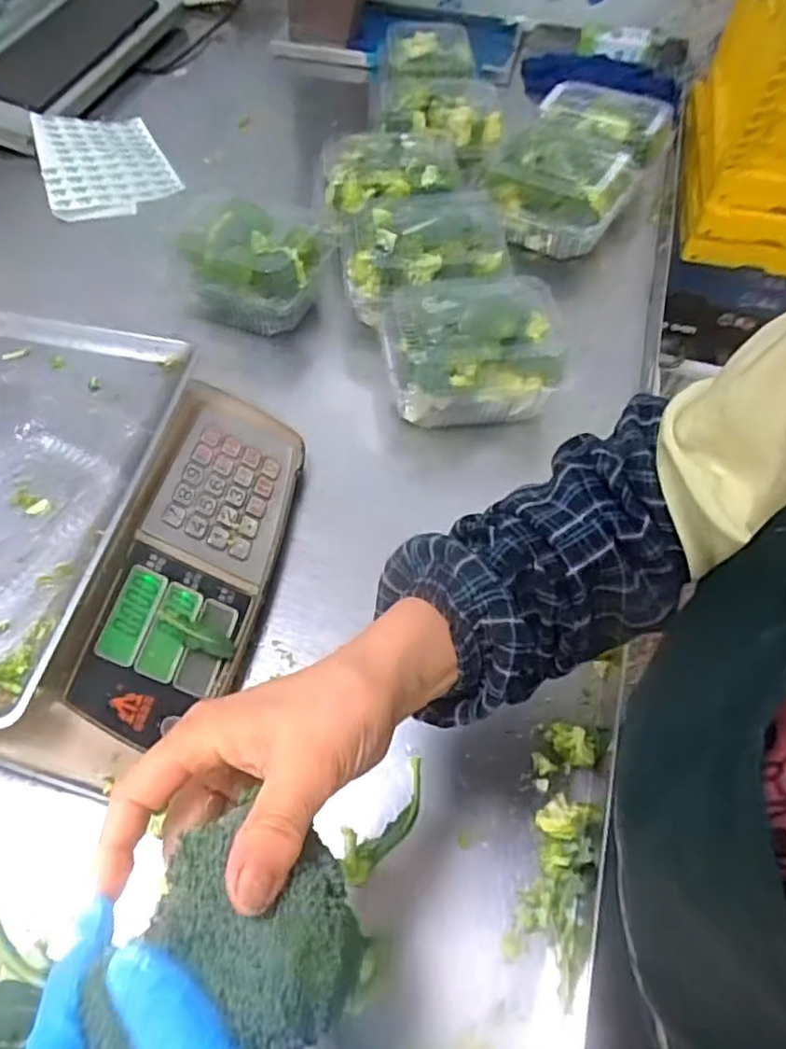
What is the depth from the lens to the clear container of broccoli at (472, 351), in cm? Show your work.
Edge pixels: (382, 351), (564, 351)
Real span across the line of sight ≈ 18.1 cm
Apparent span = 564 − 382 = 182 px
Focal length ≈ 670 px
Depth = focal length × real span ÷ apparent span = 670 × 18.1 ÷ 182 = 66.6 cm
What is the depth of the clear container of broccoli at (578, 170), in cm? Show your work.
Edge pixels: (629, 93), (512, 245)
Real span across the line of sight ≈ 24.0 cm
Apparent span = √((629 − 512)² + (245 − 93)²) = 192 px
Depth = focal length × real span ÷ apparent span = 670 × 24.0 ÷ 192 = 83.8 cm
